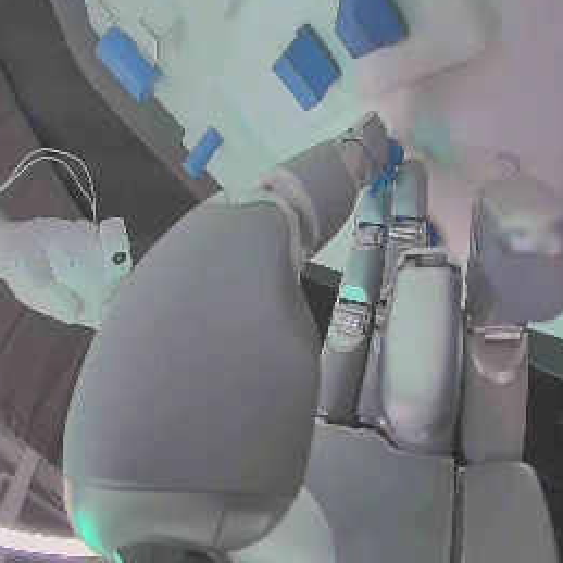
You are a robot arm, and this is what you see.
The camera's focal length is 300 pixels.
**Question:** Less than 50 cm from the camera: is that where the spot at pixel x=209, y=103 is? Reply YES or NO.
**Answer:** YES.

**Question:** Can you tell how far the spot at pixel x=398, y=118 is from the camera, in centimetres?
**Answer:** ~11.2 cm.

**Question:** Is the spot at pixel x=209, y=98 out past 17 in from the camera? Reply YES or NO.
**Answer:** NO.

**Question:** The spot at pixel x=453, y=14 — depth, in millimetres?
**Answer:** ~63 mm.

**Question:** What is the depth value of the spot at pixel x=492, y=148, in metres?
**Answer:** ~0.090 m.

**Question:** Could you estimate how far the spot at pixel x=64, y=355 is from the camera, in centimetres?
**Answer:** ~111.3 cm.

